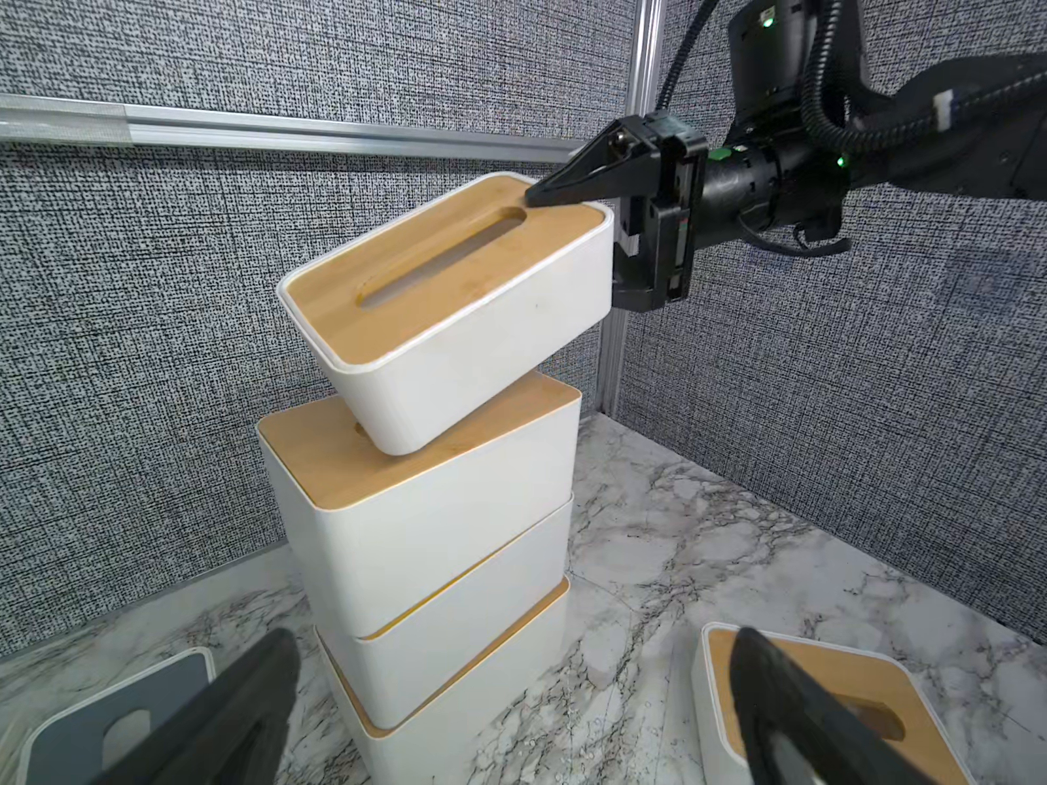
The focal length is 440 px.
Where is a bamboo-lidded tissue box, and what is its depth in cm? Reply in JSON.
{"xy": [430, 312], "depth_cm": 21.3}
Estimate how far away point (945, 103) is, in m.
0.22
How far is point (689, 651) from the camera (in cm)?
46.5
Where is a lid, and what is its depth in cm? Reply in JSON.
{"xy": [382, 290], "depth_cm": 24.8}
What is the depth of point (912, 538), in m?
0.60
